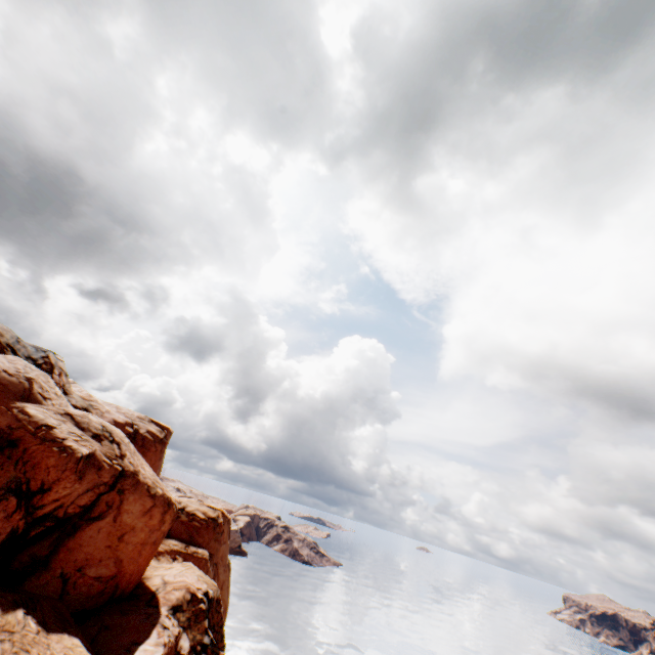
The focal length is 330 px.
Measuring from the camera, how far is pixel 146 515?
94.7 ft

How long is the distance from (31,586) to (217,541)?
29187mm

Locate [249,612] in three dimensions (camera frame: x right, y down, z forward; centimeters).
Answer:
(-1651, 6011, 6906)

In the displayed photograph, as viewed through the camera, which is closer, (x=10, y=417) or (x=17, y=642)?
(x=17, y=642)

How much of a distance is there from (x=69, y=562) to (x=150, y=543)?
632 centimetres

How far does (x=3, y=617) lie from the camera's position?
15.7m

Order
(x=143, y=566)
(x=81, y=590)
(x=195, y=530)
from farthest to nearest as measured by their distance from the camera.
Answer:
(x=195, y=530) → (x=143, y=566) → (x=81, y=590)

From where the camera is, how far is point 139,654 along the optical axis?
21.3 m

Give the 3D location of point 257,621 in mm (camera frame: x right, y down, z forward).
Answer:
(-14101, 59185, 65875)

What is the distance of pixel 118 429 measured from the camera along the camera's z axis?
31.4 m

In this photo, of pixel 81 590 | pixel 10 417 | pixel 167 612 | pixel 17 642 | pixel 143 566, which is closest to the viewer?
pixel 17 642

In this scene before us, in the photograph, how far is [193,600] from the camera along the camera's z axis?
92.6 feet

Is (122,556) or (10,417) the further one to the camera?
(122,556)

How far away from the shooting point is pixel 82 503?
24.0m

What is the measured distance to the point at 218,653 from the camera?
26.9 meters

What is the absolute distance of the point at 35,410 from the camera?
2406cm

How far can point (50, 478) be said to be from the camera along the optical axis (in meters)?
22.0

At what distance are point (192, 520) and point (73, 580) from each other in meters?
23.6

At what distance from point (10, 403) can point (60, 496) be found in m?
7.53

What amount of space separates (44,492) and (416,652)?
294 feet

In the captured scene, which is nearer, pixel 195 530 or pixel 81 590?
pixel 81 590

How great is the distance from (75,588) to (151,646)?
23.7 ft

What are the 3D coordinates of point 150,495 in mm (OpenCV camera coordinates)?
(-15894, 15157, 29484)
